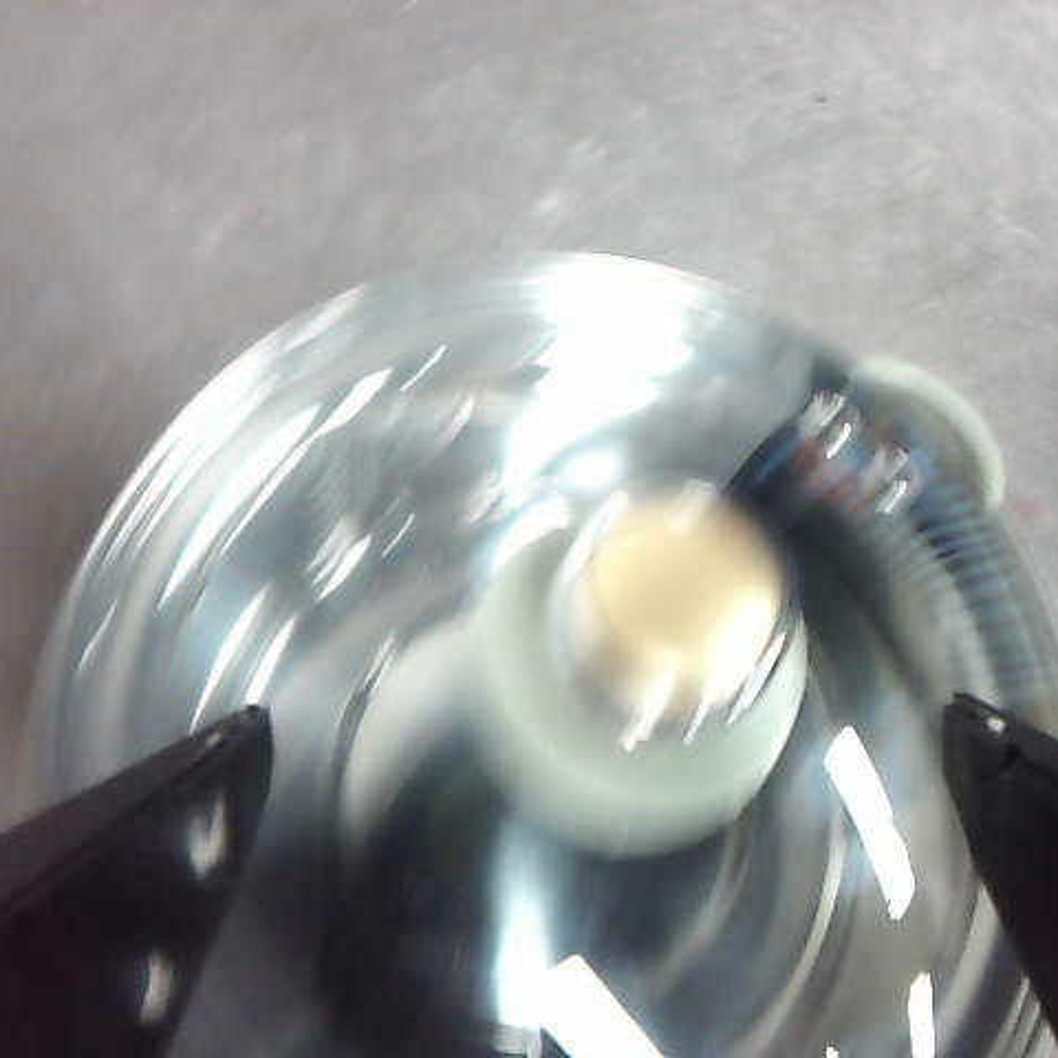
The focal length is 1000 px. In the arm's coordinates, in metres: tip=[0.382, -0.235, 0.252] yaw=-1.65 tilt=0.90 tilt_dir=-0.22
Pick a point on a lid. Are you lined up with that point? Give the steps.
Lid: at (605, 589)
Spot straight below the gripper: (495, 945)
Offset right in the image: about 0.007 m
Offset up in the image: about 0.042 m
Image right, in the arm's axes = (cos(yaw), sin(yaw)) = (cos(-1.65), sin(-1.65)) = (-0.079, -0.997)
Image up, in the arm's axes = (-sin(yaw), cos(yaw)) = (0.997, -0.079)
Move = offset right * image right + offset up * image up = 0.007 * (-0.079, -0.997) + 0.042 * (0.997, -0.079) = (0.041, -0.010) m
New position = tip + move = (0.382, -0.235) + (0.041, -0.010) = (0.423, -0.245) m
Length of the move = sqrt(0.041^2 + (-0.010)^2) = 0.042 m
Lined up (within 0.02 m)? 0.042 >= 0.02, so no
